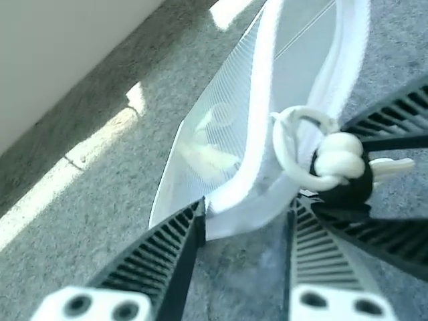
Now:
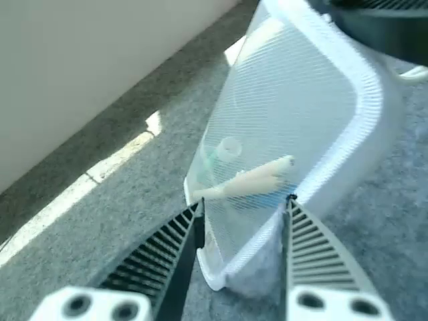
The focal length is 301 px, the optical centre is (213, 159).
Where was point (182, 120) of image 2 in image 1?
[167, 93]
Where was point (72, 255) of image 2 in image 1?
[57, 251]
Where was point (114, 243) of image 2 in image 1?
[100, 236]
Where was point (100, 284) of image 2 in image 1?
on the gripper
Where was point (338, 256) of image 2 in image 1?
on the gripper
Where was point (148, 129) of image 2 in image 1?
[129, 104]
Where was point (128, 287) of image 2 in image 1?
on the gripper
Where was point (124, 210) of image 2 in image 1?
[109, 199]
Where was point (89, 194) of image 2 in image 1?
[71, 181]
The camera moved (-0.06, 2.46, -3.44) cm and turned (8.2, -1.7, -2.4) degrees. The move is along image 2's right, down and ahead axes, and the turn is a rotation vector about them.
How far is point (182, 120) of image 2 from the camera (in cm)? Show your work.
In image 1: (167, 93)
Lens distortion: small
With the camera's turn undone = (167, 93) rotated by (-8.2, 1.7, 2.4) degrees = (179, 136)
Shift in y = 136 - 120 = 16 px
Pixels from centre = 136 - 159 = -23 px
Depth = (focal length * move down - pixels from centre * move ahead) / shift = (301 * 2.46 - (-23) * (-3.44)) / 16 = (740.46 - 79.12) / 16 = 661.34 / 16 = 41.3 cm
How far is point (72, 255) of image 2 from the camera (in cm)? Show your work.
In image 1: (57, 251)
Lens distortion: small
With the camera's turn undone = (57, 251) rotated by (-8.2, 1.7, 2.4) degrees = (55, 292)
Shift in y = 292 - 255 = 37 px
Pixels from centre = 292 - 159 = 133 px
Depth = (focal length * move down - pixels from centre * move ahead) / shift = (301 * 2.46 - 133 * (-3.44)) / 37 = (740.46 - (-457.52)) / 37 = 1197.98 / 37 = 32.4 cm
